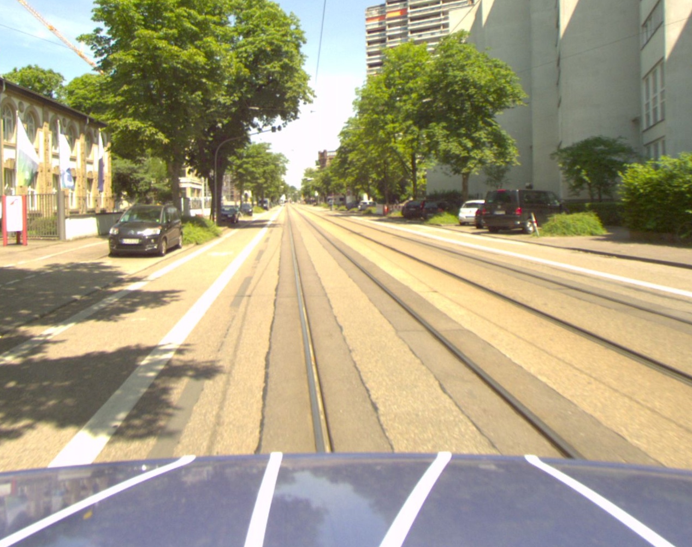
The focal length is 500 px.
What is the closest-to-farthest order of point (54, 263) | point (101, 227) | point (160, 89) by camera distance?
point (54, 263) → point (160, 89) → point (101, 227)

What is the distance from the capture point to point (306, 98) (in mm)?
26988

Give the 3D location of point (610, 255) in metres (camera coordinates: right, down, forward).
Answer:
(6.92, -0.59, 14.54)

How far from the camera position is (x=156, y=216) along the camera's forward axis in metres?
15.5

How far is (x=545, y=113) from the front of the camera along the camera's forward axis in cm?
3720

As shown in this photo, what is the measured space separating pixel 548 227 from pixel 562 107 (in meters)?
18.1

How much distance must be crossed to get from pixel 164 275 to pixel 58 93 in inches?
1787

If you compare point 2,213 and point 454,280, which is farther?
point 2,213

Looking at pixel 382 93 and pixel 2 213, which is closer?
pixel 2 213

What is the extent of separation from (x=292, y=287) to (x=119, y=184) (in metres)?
40.4

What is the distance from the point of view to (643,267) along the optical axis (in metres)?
12.4

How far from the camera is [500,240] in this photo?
20.3m

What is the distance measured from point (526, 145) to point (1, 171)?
40221 mm

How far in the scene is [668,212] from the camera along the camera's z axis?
16198mm

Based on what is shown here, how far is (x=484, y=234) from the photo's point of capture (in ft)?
75.3

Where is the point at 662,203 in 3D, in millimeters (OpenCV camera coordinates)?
(9223, -2212, 16139)

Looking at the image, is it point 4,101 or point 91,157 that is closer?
point 4,101

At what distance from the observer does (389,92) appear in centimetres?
4287

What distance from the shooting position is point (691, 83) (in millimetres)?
23752

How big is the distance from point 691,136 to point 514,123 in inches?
861

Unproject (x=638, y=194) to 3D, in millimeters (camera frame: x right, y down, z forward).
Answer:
(9046, -2631, 17017)

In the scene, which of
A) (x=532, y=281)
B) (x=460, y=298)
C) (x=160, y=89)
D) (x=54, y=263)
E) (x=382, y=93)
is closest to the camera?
(x=460, y=298)

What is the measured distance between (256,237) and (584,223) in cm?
1380
